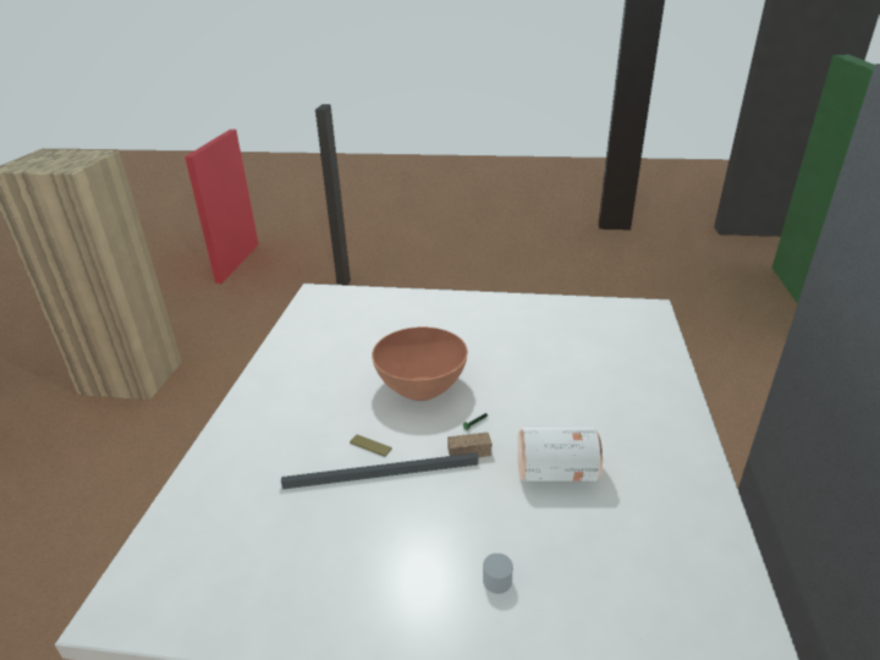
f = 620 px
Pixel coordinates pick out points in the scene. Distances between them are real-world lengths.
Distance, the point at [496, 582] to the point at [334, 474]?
11.2 in

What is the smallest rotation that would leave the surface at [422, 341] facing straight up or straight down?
67 degrees

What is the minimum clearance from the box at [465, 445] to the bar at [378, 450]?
3.3 in

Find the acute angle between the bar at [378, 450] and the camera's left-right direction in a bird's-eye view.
29 degrees

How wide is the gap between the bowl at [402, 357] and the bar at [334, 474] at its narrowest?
4.6 in

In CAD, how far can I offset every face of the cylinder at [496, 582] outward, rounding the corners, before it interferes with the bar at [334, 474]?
7.0 in

